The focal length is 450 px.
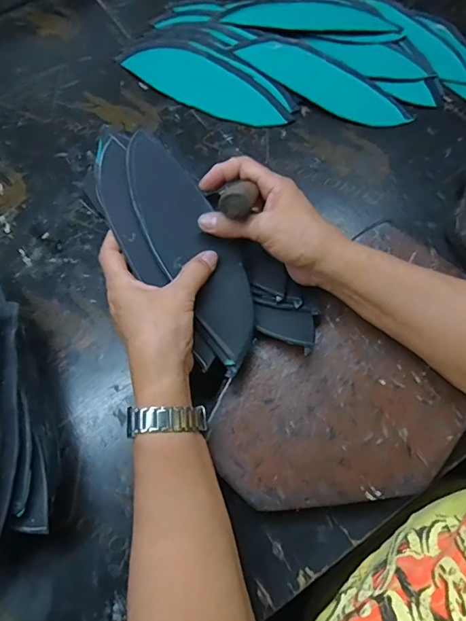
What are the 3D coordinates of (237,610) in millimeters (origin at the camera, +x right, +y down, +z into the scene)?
(3, 194, 293)

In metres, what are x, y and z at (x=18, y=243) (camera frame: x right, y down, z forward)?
(-0.218, -0.068, 0.462)

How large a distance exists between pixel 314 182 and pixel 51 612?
448 millimetres

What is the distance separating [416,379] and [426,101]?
32.0cm

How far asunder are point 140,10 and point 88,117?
0.181 meters

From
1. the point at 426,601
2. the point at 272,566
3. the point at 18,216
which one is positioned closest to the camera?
the point at 426,601

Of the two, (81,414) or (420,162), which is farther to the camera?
(420,162)

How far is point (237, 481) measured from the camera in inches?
13.75

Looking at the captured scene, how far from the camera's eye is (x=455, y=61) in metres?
0.515

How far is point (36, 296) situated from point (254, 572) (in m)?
0.309

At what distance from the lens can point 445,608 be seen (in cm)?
23.4

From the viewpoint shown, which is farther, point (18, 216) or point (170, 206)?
point (18, 216)

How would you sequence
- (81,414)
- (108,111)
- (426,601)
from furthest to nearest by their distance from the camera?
(108,111)
(81,414)
(426,601)

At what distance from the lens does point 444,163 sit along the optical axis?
475 millimetres

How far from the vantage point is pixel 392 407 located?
36.7cm

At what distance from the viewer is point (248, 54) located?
52.5cm

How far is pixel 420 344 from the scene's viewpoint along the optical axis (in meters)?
0.350

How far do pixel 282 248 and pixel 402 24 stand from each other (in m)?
0.383

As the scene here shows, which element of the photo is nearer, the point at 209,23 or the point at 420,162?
the point at 420,162

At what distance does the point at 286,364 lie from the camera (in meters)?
0.384

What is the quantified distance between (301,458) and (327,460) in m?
0.020

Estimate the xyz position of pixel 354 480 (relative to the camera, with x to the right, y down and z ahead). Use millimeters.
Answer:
(92, 130, 346)

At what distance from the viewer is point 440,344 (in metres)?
0.336
